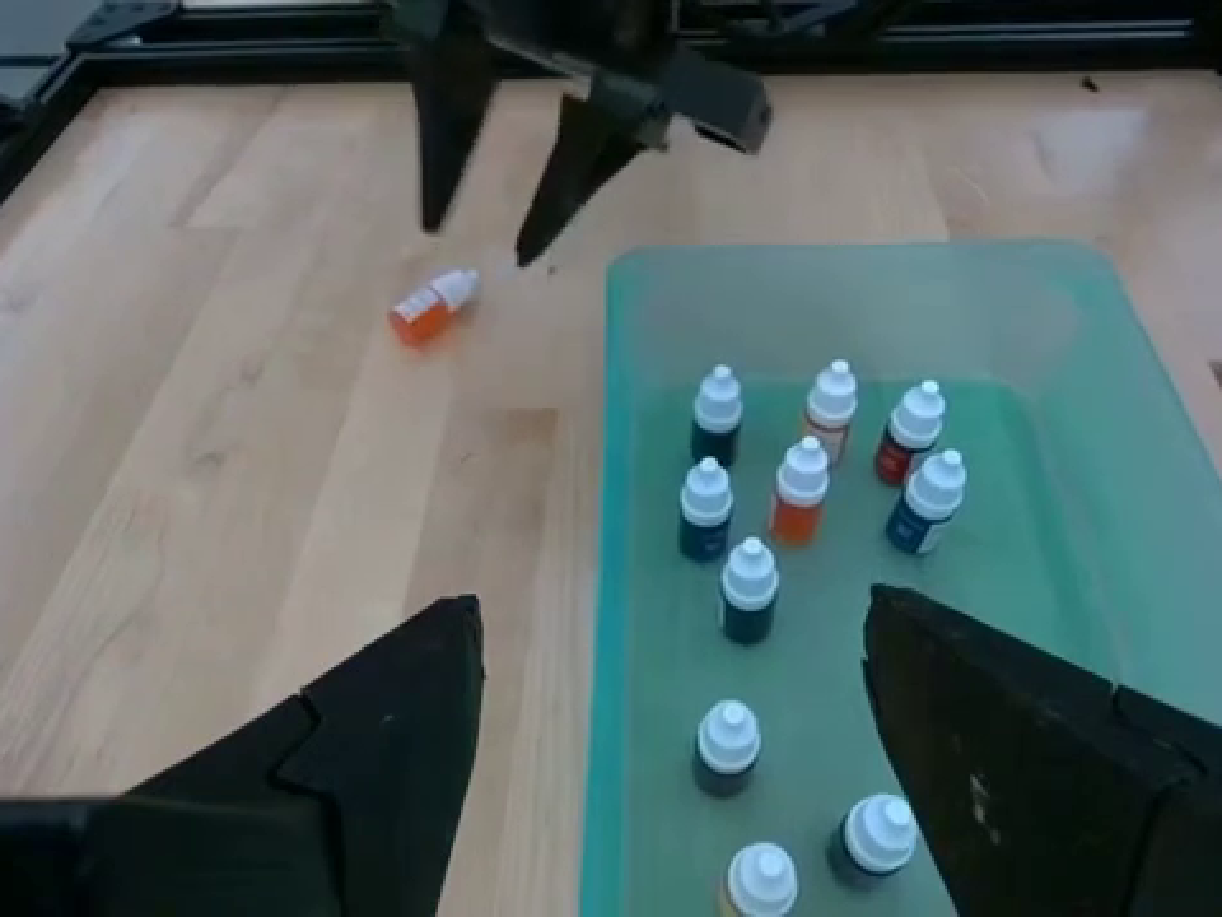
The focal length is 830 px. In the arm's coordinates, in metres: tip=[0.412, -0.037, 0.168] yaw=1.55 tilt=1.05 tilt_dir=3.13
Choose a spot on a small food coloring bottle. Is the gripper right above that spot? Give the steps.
Small food coloring bottle: at (915, 429)
Going straight down, the gripper lands at: (643, 914)
Gap right in the picture: about 0.104 m
Gap up in the picture: about 0.147 m
Picture right, in the arm's axes = (cos(yaw), sin(yaw)) = (cos(1.55), sin(1.55)) = (0.021, 1.000)
Picture up, in the arm's axes = (-sin(yaw), cos(yaw)) = (-1.000, 0.021)
Move = gap right * picture right + gap up * picture up = 0.104 * (0.021, 1.000) + 0.147 * (-1.000, 0.021) = (-0.145, 0.107) m
New position = tip + move = (0.412, -0.037) + (-0.145, 0.107) = (0.267, 0.070) m
Distance to move = sqrt((-0.145)^2 + 0.107^2) = 0.180 m
Lined up (within 0.02 m)? 0.180 >= 0.02, so no
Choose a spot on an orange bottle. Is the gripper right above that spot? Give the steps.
Orange bottle: at (805, 467)
Going straight down, the gripper lands at: (643, 914)
Gap right in the picture: about 0.060 m
Gap up in the picture: about 0.128 m
Picture right, in the arm's axes = (cos(yaw), sin(yaw)) = (cos(1.55), sin(1.55)) = (0.021, 1.000)
Picture up, in the arm's axes = (-sin(yaw), cos(yaw)) = (-1.000, 0.021)
Move = gap right * picture right + gap up * picture up = 0.060 * (0.021, 1.000) + 0.128 * (-1.000, 0.021) = (-0.127, 0.063) m
New position = tip + move = (0.412, -0.037) + (-0.127, 0.063) = (0.285, 0.026) m
Distance to move = sqrt((-0.127)^2 + 0.063^2) = 0.142 m
Lined up (within 0.02 m)? 0.142 >= 0.02, so no
